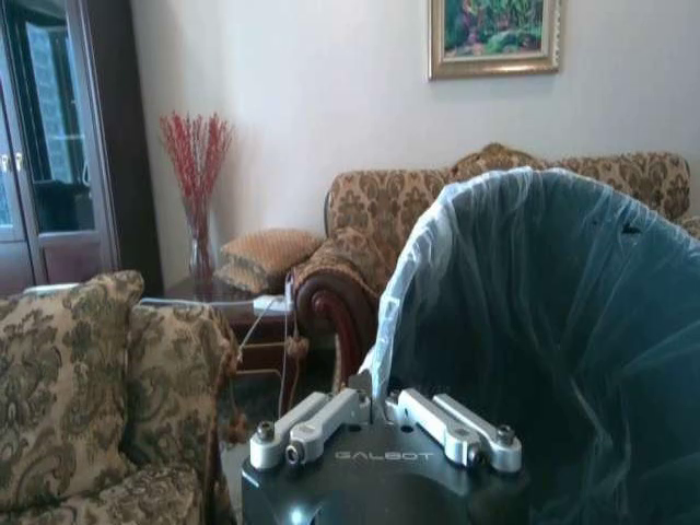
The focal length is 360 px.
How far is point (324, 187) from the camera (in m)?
2.32
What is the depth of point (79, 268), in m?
1.98
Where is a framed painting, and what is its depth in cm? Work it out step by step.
Location: (479, 37)
Endpoints: (430, 39), (559, 39)
Span in pixels = 559 - 430 = 129 px
Real span ≈ 80.6 cm
Distance from the camera = focal length × real span / span in pixels = 360 × 80.6 / 129 = 224.9 cm
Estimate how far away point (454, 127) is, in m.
2.28
